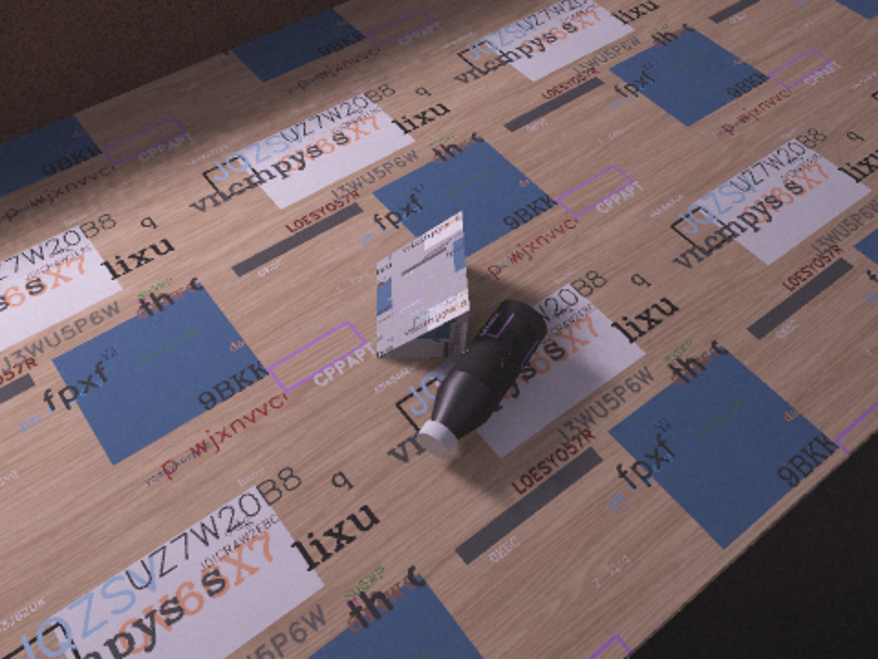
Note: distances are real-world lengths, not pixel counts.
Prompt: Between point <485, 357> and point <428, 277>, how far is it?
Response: ~0.098 m

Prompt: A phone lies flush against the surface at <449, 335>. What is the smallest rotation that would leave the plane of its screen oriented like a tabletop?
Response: ~90°

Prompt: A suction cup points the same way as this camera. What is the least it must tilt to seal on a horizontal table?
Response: ~35°

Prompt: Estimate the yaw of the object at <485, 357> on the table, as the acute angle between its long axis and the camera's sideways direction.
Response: ~57°

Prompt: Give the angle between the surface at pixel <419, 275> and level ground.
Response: ~42°

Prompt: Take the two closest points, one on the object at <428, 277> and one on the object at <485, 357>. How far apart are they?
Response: ~0.005 m

